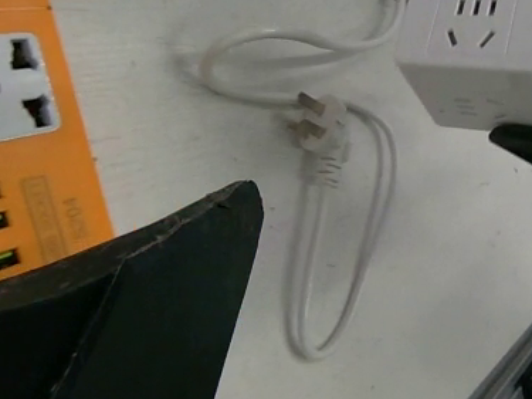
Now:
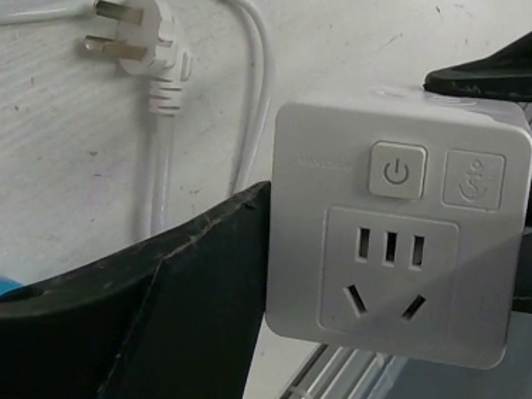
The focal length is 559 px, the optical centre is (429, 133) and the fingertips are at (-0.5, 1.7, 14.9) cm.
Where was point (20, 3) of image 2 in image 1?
[257, 89]
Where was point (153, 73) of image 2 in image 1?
[325, 151]
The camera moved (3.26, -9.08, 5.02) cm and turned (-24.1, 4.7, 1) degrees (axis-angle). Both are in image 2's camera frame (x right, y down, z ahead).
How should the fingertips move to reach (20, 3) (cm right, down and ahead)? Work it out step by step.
In image 1: (257, 89)
Lens distortion: small
Without the rotation = (257, 89) rotated by (24.1, -4.7, -1) degrees = (174, -174)
Shift in y = -174 − 3 = -177 px
Pixels from centre = -174 − 133 = -307 px
Depth = (focal length × move down − pixels from centre × move ahead) ÷ shift = (559 × (-9.08) − (-307) × 5.02) ÷ (-177) = (-5075.72 − (-1541.14)) ÷ (-177) = -3534.58 ÷ (-177) = 20.0 cm
Right of the camera ≈ -14.8 cm
Down from the camera ≈ -4.7 cm
From the fingertips = (right, down, depth) − fingertips = (-14.8, -4.7, 20.0) − (-0.5, 1.7, 14.9) = (-14.3, -6.4, 5.1) cm
If I closed now, would that point be between the fingertips? no
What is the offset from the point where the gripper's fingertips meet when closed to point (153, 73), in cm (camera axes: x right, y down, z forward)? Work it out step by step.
In image 1: (325, 151)
Lens distortion: small
Without the rotation = (325, 151) rotated by (24.1, -4.7, -1) degrees = (264, -96)
Shift in y = -96 − 73 = -169 px
Pixels from centre = -96 − 133 = -229 px
Depth = (focal length × move down − pixels from centre × move ahead) ÷ shift = (559 × (-9.08) − (-229) × 5.02) ÷ (-169) = (-5075.72 − (-1149.58)) ÷ (-169) = -3926.14 ÷ (-169) = 23.2 cm
Right of the camera = (x − centre x) × depth ÷ focal length = (153 − 429) × 23.2 ÷ 559 = -11.5 cm
Down from the camera = (y − centre y) × depth ÷ focal length = (73 − 133) × 23.2 ÷ 559 = -2.5 cm
From the fingertips = (right, down, depth) − fingertips = (-11.5, -2.5, 23.2) − (-0.5, 1.7, 14.9) = (-11.0, -4.2, 8.3) cm
If I closed now, would that point be between the fingertips? no
